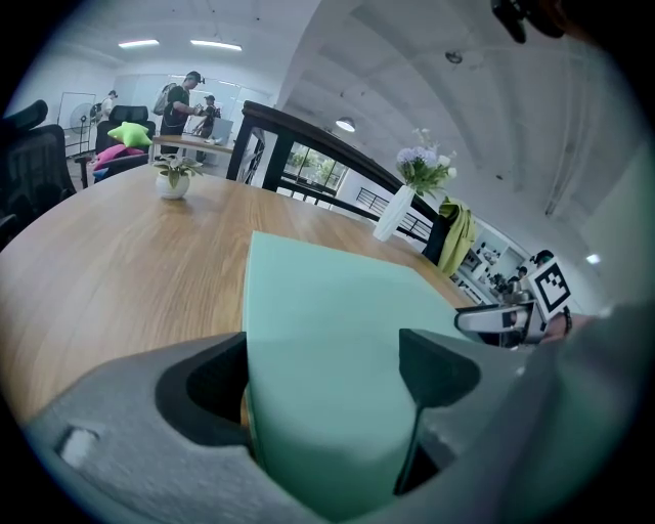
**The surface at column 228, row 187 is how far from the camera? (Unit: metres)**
It's about 0.351 m away.

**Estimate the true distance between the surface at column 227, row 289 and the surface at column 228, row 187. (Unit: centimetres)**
I get 34.7 cm.

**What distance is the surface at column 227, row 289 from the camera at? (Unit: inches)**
Estimated at 5.3 in.

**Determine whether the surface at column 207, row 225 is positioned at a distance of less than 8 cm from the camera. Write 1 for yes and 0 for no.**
0

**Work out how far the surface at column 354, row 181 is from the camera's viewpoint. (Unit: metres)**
Depth: 7.746 m.

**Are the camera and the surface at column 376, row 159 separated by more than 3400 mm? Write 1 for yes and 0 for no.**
1

